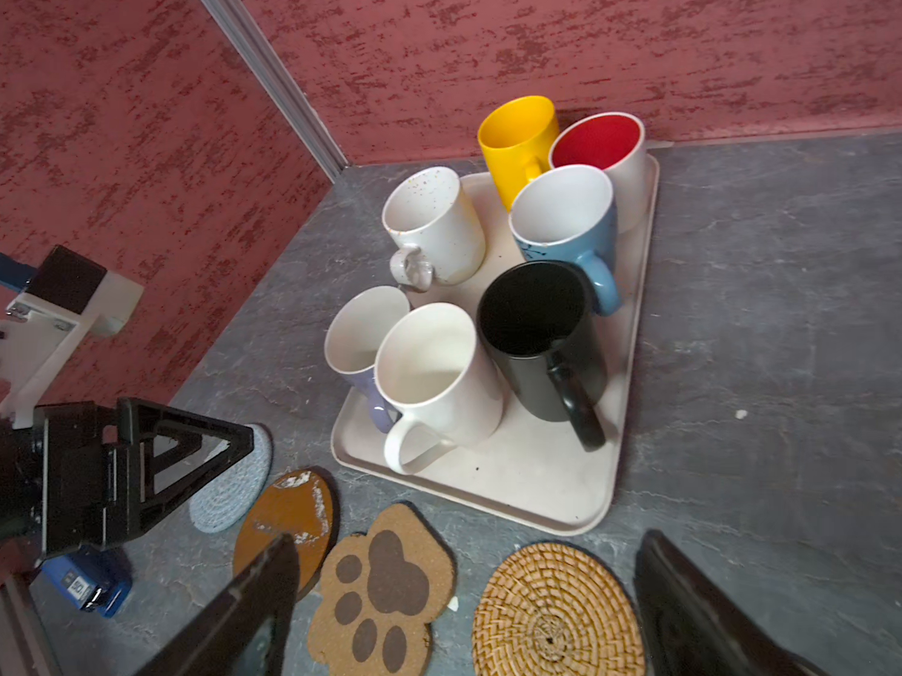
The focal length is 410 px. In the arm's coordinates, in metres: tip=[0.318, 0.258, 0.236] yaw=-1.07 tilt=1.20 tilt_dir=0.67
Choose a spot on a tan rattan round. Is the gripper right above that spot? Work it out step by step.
Tan rattan round: at (555, 622)
Going straight down, the gripper lands at: (604, 638)
Error right in the picture ≈ -0.028 m
Error up in the picture ≈ 0.009 m
Picture right, in the arm's axes = (cos(yaw), sin(yaw)) = (cos(-1.07), sin(-1.07)) = (0.480, -0.877)
Picture up, in the arm's axes = (-sin(yaw), cos(yaw)) = (0.877, 0.480)
Move = error right × picture right + error up × picture up = -0.028 × (0.480, -0.877) + 0.009 × (0.877, 0.480) = (-0.006, 0.029) m
New position = tip + move = (0.318, 0.258) + (-0.006, 0.029) = (0.312, 0.287) m
Distance to move = √((-0.006)² + 0.029²) = 0.030 m
Lined up (within 0.02 m)? 0.030 ≥ 0.02, so no
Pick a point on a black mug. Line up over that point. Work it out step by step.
Black mug: at (535, 312)
Going straight down, the gripper lands at: (604, 638)
Error right in the picture ≈ -0.001 m
Error up in the picture ≈ 0.206 m
Picture right, in the arm's axes = (cos(yaw), sin(yaw)) = (cos(-1.07), sin(-1.07)) = (0.480, -0.877)
Picture up, in the arm's axes = (-sin(yaw), cos(yaw)) = (0.877, 0.480)
Move = error right × picture right + error up × picture up = -0.001 × (0.480, -0.877) + 0.206 × (0.877, 0.480) = (0.180, 0.100) m
New position = tip + move = (0.318, 0.258) + (0.180, 0.100) = (0.498, 0.358) m
Distance to move = √(0.180² + 0.100²) = 0.206 m
Lined up before moving (within 0.02 m)? 0.206 ≥ 0.02, so no
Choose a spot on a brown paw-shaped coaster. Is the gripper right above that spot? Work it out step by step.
Brown paw-shaped coaster: at (389, 575)
Going straight down, the gripper lands at: (604, 638)
Error right in the picture ≈ -0.154 m
Error up in the picture ≈ 0.044 m
Picture right, in the arm's axes = (cos(yaw), sin(yaw)) = (cos(-1.07), sin(-1.07)) = (0.480, -0.877)
Picture up, in the arm's axes = (-sin(yaw), cos(yaw)) = (0.877, 0.480)
Move = error right × picture right + error up × picture up = -0.154 × (0.480, -0.877) + 0.044 × (0.877, 0.480) = (-0.035, 0.156) m
New position = tip + move = (0.318, 0.258) + (-0.035, 0.156) = (0.283, 0.414) m
Distance to move = √((-0.035)² + 0.156²) = 0.160 m
Lined up (within 0.02 m)? 0.160 ≥ 0.02, so no
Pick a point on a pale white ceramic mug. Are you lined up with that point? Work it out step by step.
Pale white ceramic mug: at (446, 229)
Going straight down, the gripper lands at: (604, 638)
Error right in the picture ≈ -0.067 m
Error up in the picture ≈ 0.302 m
Picture right, in the arm's axes = (cos(yaw), sin(yaw)) = (cos(-1.07), sin(-1.07)) = (0.480, -0.877)
Picture up, in the arm's axes = (-sin(yaw), cos(yaw)) = (0.877, 0.480)
Move = error right × picture right + error up × picture up = -0.067 × (0.480, -0.877) + 0.302 × (0.877, 0.480) = (0.233, 0.204) m
New position = tip + move = (0.318, 0.258) + (0.233, 0.204) = (0.551, 0.462) m
Distance to move = √(0.233² + 0.204²) = 0.310 m
Lined up (within 0.02 m)? 0.310 ≥ 0.02, so no
